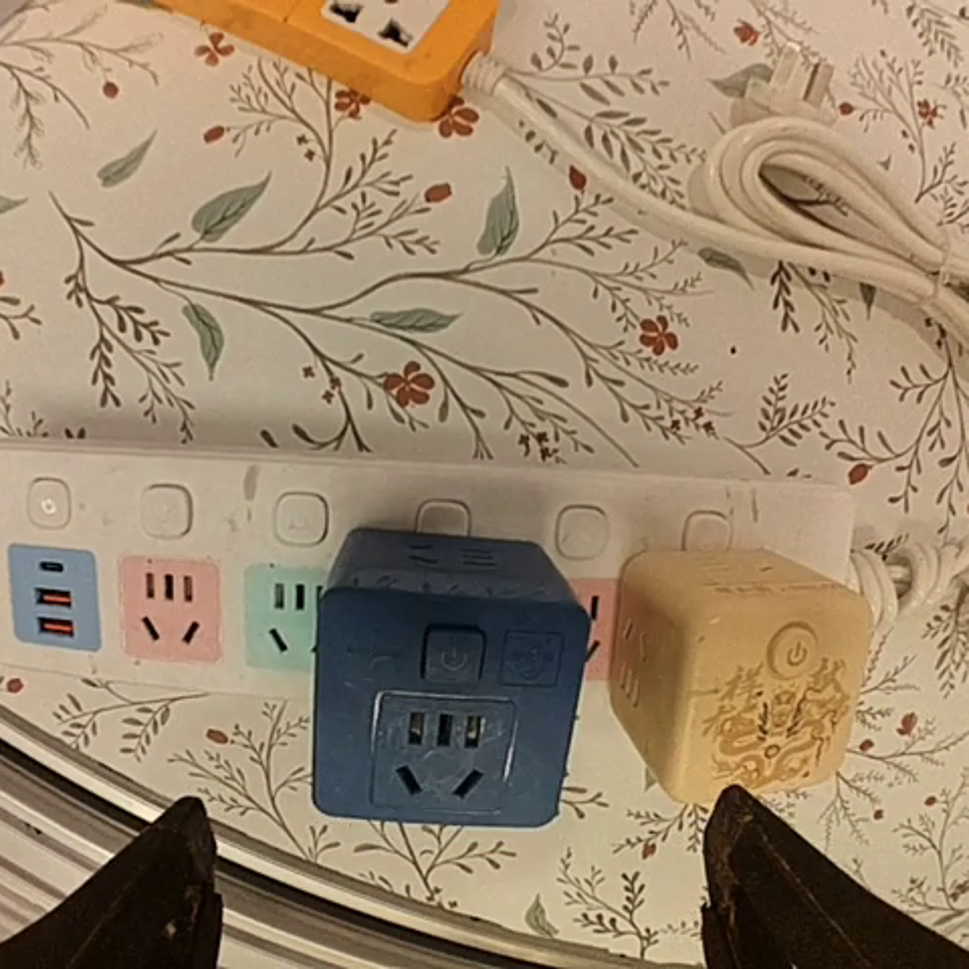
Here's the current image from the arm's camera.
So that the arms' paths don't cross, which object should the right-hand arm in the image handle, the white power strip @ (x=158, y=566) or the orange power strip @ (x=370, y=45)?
the orange power strip
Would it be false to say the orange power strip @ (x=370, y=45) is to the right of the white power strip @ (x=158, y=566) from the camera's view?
no
